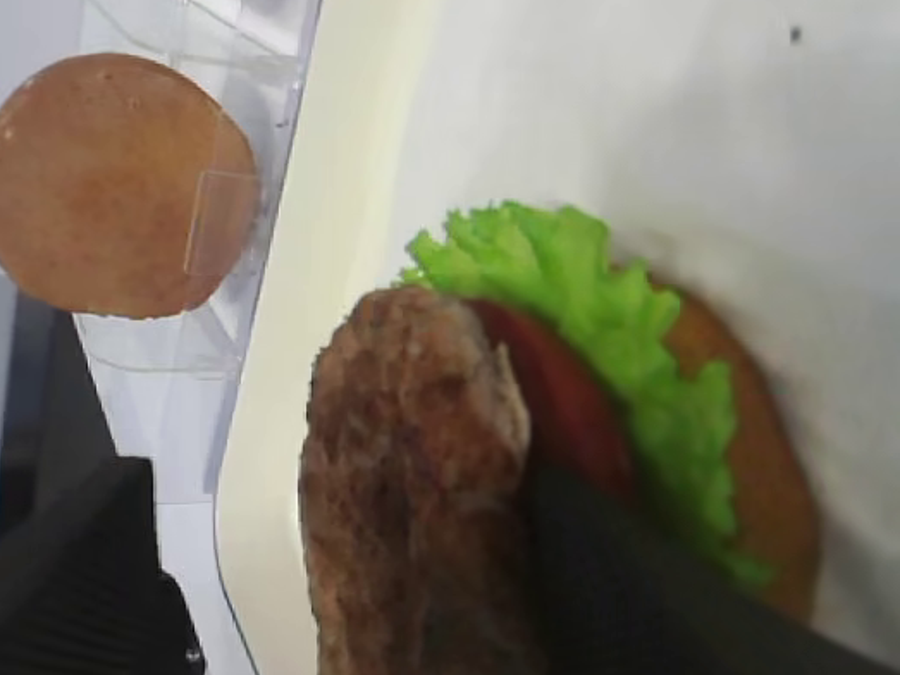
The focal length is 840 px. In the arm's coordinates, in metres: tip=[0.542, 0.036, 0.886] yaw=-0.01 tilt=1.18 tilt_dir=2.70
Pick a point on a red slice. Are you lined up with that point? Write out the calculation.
Red slice: at (565, 417)
Where the gripper would land, going straight down: (423, 497)
Gap right in the picture ~ 0.012 m
Gap up in the picture ~ 0.013 m
Picture right, in the arm's axes = (cos(yaw), sin(yaw)) = (cos(-0.01), sin(-0.01)) = (1.000, -0.010)
Picture up, in the arm's axes = (-sin(yaw), cos(yaw)) = (0.010, 1.000)
Move = gap right * picture right + gap up * picture up = 0.012 * (1.000, -0.010) + 0.013 * (0.010, 1.000) = (0.012, 0.013) m
Goal = tip + move = (0.542, 0.036) + (0.012, 0.013) = (0.554, 0.049) m
Distance to move = sqrt(0.012**2 + 0.013**2) = 0.018 m
Lined up (within 0.02 m)? 0.018 < 0.02, so yes
